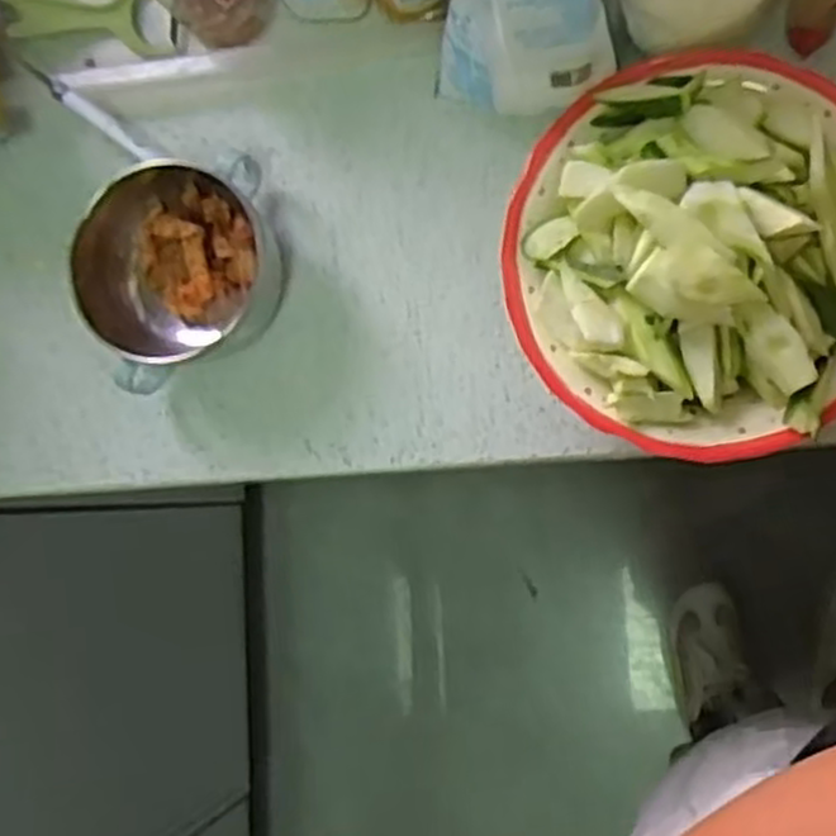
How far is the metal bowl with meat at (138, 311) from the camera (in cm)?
53.4
